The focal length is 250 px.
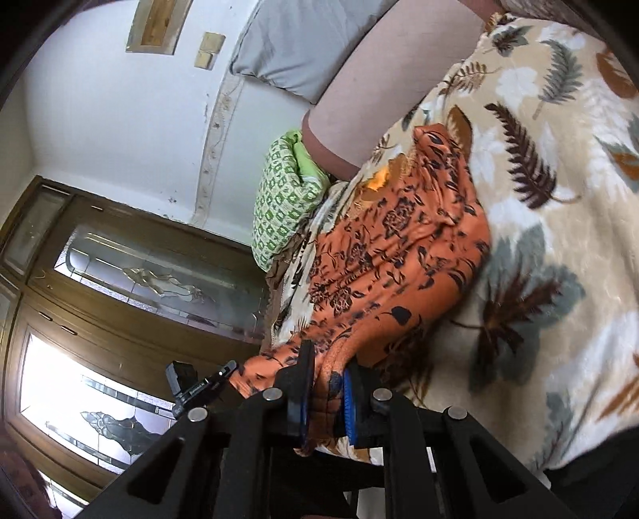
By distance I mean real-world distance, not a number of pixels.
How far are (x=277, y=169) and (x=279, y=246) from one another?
0.937 feet

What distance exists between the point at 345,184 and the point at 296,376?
0.741 metres

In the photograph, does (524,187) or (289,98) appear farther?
(289,98)

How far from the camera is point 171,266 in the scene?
1191mm

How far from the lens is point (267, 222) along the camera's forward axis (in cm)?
86.8

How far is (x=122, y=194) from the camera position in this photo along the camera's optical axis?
3.626ft

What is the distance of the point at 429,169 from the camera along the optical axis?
319mm

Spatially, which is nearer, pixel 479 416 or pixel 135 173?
pixel 479 416

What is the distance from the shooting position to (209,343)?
1.126 m

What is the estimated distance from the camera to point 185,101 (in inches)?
28.79

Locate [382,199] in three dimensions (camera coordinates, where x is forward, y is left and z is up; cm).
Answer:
(44.9, -11.3, 15.5)

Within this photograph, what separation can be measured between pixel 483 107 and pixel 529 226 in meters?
0.235

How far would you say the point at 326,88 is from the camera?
59.8 cm

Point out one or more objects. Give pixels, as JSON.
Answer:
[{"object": "blanket", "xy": [559, 200]}, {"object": "wooden glass door", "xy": [120, 319]}]

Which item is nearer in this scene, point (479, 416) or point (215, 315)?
point (479, 416)

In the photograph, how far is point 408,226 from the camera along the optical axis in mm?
353

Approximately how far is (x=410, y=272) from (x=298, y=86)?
697 mm

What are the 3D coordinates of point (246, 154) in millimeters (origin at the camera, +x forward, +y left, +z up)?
(1001, 359, 584)
